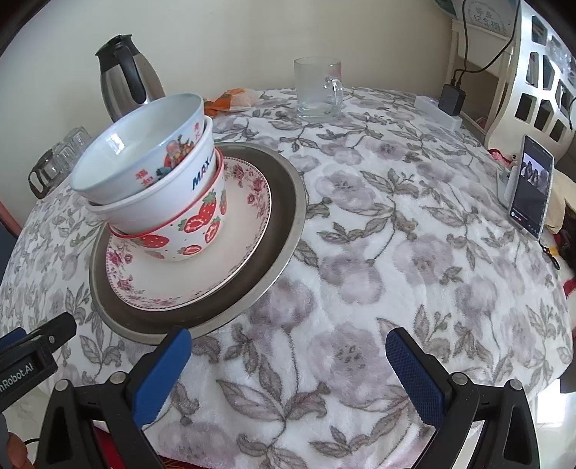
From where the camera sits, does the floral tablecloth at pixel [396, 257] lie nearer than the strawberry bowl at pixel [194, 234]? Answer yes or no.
No

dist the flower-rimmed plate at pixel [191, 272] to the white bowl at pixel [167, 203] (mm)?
Approx. 79 mm

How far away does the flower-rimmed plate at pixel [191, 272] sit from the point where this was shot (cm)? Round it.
Approx. 19 cm

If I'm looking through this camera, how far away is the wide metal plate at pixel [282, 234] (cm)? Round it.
Approx. 18 cm

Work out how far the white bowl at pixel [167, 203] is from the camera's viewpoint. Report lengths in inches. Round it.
Approx. 5 in

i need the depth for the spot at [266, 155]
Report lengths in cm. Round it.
Approx. 24 cm

